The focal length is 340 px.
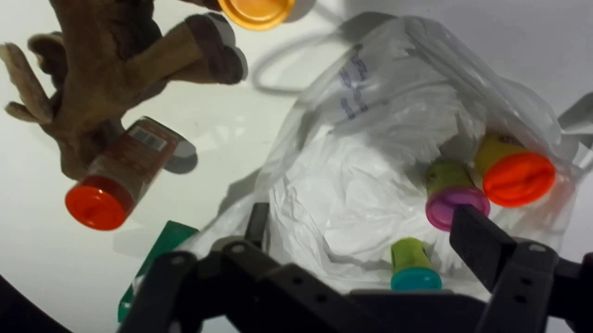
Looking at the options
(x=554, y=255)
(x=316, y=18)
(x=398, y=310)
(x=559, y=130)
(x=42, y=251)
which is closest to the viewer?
(x=398, y=310)

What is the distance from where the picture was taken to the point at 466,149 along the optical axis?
0.309 metres

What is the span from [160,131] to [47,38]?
0.358 ft

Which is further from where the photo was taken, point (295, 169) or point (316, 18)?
point (295, 169)

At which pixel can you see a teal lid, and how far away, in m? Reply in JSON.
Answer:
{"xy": [415, 277], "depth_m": 0.341}

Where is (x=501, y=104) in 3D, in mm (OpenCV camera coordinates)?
(146, -46, 246)

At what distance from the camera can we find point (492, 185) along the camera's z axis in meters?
0.277

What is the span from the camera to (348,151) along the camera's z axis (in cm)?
31.7

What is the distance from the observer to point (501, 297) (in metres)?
0.085

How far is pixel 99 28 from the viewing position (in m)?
0.230

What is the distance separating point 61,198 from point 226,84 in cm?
26.8

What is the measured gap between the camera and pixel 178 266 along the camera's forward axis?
0.103 metres

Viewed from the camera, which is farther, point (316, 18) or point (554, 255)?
point (316, 18)

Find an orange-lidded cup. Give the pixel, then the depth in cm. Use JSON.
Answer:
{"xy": [518, 179], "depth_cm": 27.3}

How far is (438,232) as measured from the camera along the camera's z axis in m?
0.368

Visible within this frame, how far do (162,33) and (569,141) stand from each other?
0.366 metres

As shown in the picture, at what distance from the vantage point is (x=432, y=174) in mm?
317

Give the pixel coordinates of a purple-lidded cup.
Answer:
(446,210)

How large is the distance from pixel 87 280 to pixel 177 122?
12.69 inches

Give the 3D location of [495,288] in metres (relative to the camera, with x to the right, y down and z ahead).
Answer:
(0.052, 0.032, 0.089)
